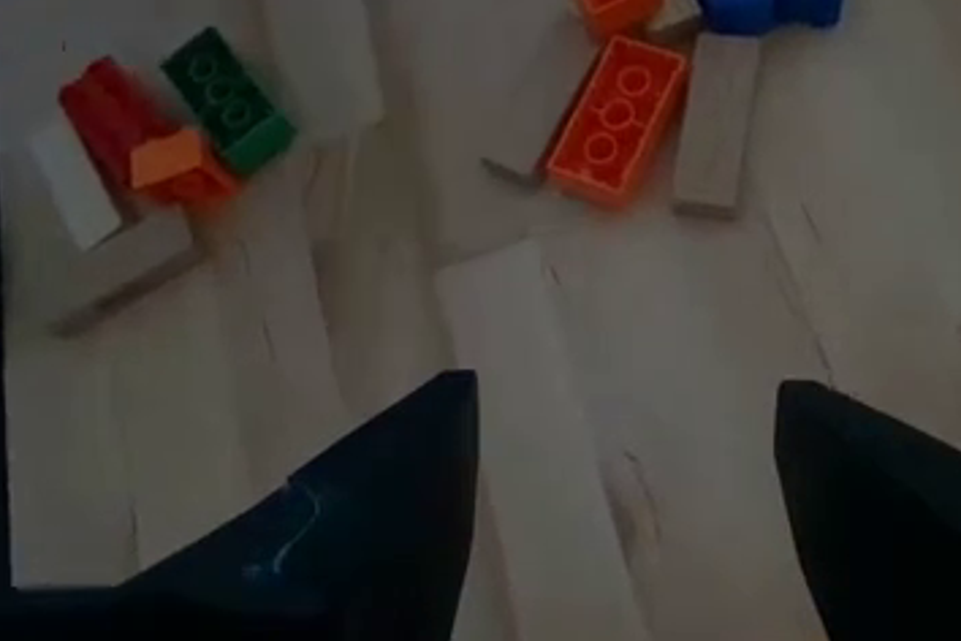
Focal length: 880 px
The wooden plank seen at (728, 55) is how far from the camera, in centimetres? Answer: 35.7
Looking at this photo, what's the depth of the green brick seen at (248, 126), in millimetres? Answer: 380
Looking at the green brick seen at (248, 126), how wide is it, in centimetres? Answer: 3.0
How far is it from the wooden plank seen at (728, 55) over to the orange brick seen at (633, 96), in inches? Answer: 1.7
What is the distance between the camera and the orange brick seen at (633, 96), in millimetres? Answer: 349
